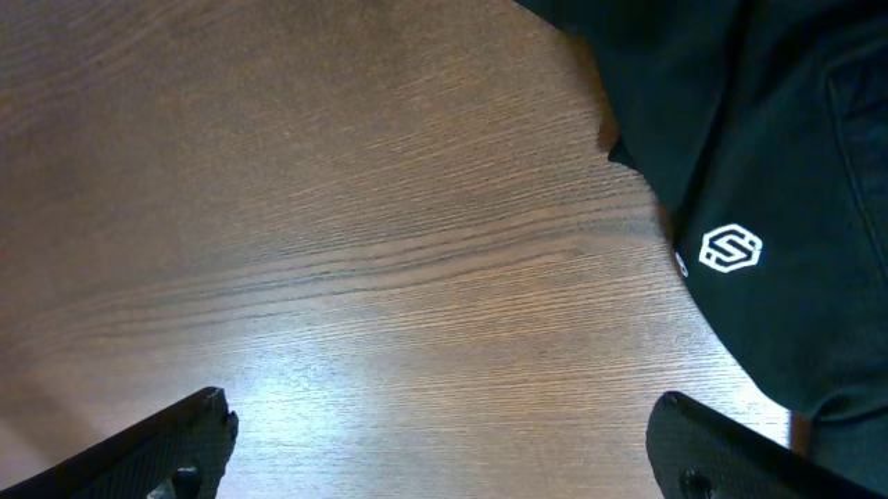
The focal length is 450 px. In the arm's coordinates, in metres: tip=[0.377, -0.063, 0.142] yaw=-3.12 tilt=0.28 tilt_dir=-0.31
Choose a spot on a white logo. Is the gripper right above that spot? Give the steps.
White logo: pixel (731, 244)
Where the gripper would land: (519, 223)
Gap right in the picture ≈ 0.091 m
Gap up in the picture ≈ 0.004 m
Picture right, in the arm's axes = (cos(yaw), sin(yaw)) = (cos(-3.12), sin(-3.12)) = (-1.000, -0.022)
Picture up, in the arm's axes = (-sin(yaw), cos(yaw)) = (0.022, -1.000)
Move = gap right × picture right + gap up × picture up = 0.091 × (-1.000, -0.022) + 0.004 × (0.022, -1.000) = (-0.091, -0.006) m
Target = tip + move = (0.377, -0.063) + (-0.091, -0.006) = (0.286, -0.069) m
Length of the move = √((-0.091)² + (-0.006)²) = 0.091 m
Lined up (within 0.02 m)? 0.091 ≥ 0.02, so no
